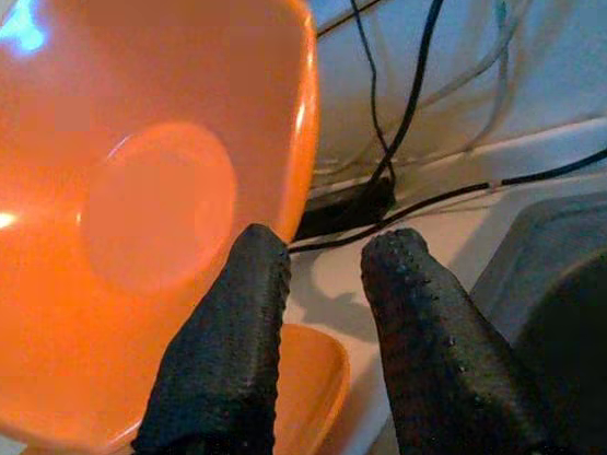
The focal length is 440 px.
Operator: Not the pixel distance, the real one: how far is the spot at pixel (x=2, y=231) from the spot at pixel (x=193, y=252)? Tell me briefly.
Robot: The distance is about 10 centimetres.
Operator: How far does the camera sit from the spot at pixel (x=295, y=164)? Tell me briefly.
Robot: The depth is 14 centimetres.
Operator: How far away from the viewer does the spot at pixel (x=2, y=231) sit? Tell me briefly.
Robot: Close to 22 centimetres.
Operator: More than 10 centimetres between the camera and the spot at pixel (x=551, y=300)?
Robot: Yep.
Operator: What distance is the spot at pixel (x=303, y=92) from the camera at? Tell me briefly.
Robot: Roughly 15 centimetres.
